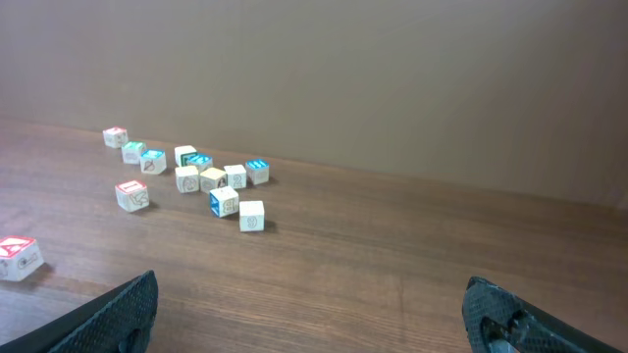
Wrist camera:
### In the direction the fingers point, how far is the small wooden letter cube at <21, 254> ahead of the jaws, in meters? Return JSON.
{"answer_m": 0.173}

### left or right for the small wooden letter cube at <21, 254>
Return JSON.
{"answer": "left"}

